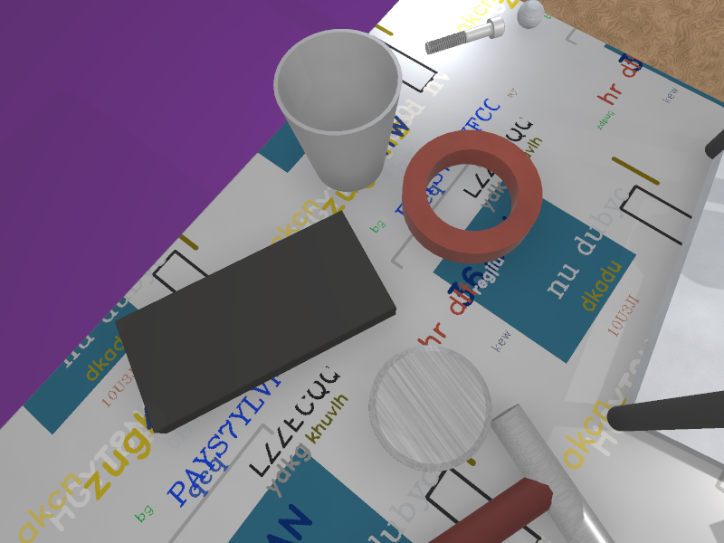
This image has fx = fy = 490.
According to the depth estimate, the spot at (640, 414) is 32.1 centimeters from the camera.
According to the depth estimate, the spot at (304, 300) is 38.7 centimeters from the camera.
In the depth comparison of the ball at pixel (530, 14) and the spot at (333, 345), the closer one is the spot at (333, 345).
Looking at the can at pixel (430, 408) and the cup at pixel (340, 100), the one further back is the cup.
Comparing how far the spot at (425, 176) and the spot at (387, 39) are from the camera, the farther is the spot at (387, 39).
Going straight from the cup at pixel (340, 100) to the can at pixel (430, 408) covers 27.9 centimeters.
